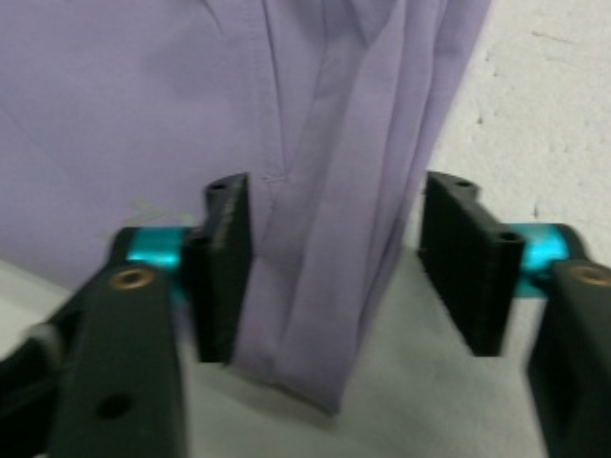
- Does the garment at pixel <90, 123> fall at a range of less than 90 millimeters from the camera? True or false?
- false
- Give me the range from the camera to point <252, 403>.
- Estimated at 96 millimeters.
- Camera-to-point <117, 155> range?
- Somewhere near 130 millimeters.
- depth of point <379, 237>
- I'd say 105 millimeters.
